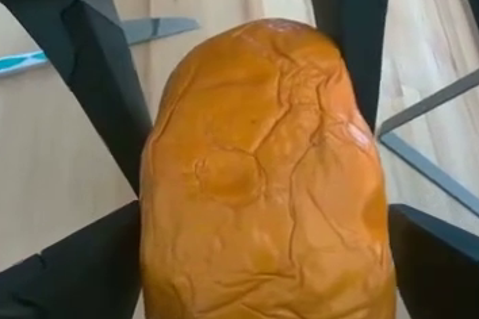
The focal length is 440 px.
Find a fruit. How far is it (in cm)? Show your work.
Pixel: (267, 195)
Edge pixels: (140, 200), (386, 200)
Size in the image = 386 - 140 = 246 px
Physical size ≈ 4.8 cm
Depth = focal length * physical size / size in the image = 440 * 4.8 / 246 = 8.6 cm
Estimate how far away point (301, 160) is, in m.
0.083
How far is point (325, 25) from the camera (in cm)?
10.9
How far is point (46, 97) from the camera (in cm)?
24.3
